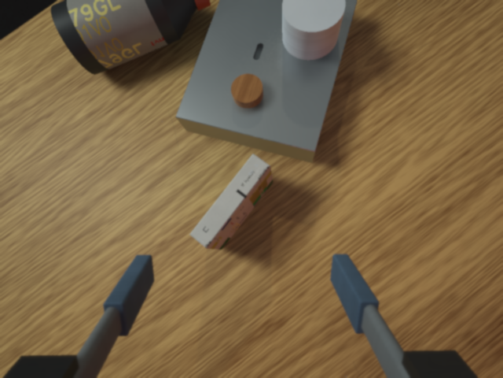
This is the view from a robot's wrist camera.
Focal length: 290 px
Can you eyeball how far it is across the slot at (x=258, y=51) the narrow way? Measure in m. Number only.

0.006

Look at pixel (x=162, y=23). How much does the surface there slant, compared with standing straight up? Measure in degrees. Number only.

19

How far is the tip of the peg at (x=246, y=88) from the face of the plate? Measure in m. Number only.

0.010

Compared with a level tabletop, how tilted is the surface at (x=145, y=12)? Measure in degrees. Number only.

48

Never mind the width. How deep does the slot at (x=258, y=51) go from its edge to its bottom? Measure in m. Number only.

0.005

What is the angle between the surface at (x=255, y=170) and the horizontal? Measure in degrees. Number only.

0

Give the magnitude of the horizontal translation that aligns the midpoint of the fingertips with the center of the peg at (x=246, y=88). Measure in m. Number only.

0.138

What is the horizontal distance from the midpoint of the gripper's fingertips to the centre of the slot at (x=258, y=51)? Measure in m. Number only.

0.178

